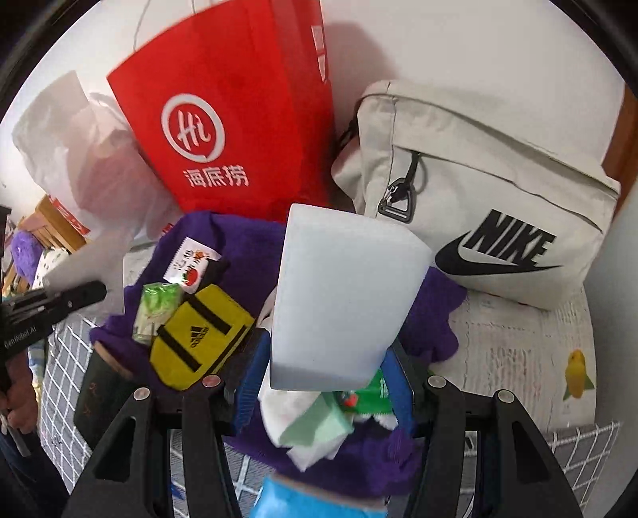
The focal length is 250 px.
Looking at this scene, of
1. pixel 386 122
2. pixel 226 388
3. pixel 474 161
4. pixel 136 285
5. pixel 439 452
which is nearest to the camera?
pixel 439 452

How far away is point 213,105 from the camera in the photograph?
167 mm

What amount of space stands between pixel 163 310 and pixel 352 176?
251 mm

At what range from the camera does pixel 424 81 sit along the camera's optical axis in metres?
0.213

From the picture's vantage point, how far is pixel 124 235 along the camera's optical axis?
289mm

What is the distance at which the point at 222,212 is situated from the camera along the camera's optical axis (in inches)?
11.69

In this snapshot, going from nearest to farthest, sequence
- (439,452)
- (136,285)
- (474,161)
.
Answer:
(439,452), (474,161), (136,285)

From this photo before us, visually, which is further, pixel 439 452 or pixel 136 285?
pixel 136 285

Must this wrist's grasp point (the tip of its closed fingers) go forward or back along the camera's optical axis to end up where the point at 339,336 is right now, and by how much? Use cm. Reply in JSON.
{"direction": "back", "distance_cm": 3.8}

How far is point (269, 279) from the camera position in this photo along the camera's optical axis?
26.7 centimetres

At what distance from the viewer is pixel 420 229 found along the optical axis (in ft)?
0.665

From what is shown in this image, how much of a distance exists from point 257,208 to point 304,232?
21.6 cm

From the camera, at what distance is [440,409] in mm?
60

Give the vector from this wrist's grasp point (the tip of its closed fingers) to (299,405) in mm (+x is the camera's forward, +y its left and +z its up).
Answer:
(20, 18, -55)

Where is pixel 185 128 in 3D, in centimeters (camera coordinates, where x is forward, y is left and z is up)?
(19.1, 14.2, 14.6)

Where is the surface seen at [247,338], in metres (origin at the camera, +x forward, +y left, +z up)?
(0.227, 0.075, -0.066)

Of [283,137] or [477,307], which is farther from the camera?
[477,307]

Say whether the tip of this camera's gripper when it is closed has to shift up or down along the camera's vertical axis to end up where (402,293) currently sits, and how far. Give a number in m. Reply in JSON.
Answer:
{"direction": "up", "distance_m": 0.028}

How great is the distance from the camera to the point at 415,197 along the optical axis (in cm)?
19.6

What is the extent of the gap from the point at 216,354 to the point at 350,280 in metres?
0.176

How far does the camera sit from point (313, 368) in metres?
0.097

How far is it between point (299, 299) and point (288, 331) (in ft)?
0.046

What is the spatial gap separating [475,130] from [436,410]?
201 millimetres

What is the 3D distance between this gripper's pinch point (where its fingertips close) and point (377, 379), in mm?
75

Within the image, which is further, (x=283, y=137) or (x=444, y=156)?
(x=283, y=137)

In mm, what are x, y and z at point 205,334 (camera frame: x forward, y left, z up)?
(211, 114, -61)

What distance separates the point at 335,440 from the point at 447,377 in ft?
0.388
